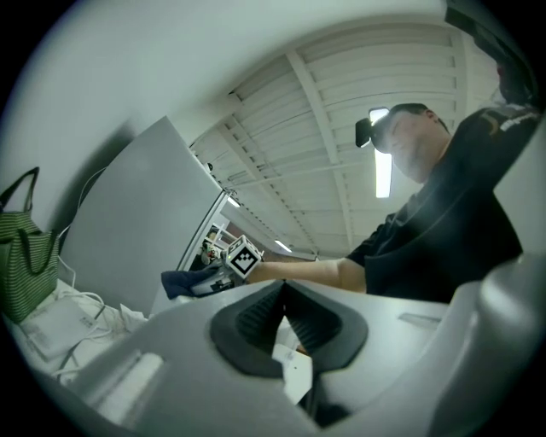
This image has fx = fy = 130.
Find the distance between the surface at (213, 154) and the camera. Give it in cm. 246.8 cm
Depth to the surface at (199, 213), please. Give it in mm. 607 mm
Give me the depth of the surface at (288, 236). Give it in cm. 437.9 cm
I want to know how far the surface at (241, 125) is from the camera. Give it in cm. 173.4 cm
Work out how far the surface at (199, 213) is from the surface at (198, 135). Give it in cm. 97.2 cm
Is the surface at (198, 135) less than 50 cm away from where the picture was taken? no
